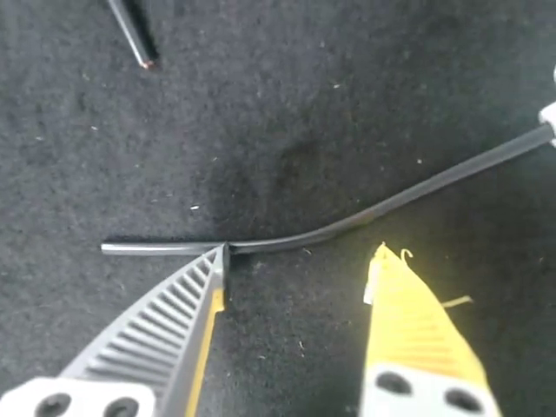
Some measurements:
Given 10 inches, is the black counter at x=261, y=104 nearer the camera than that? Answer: Yes
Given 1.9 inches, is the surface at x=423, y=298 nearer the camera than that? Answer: No
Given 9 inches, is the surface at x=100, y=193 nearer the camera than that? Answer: Yes
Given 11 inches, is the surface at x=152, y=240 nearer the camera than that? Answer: Yes
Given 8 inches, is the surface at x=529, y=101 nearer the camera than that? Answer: Yes
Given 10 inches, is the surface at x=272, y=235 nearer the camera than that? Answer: Yes
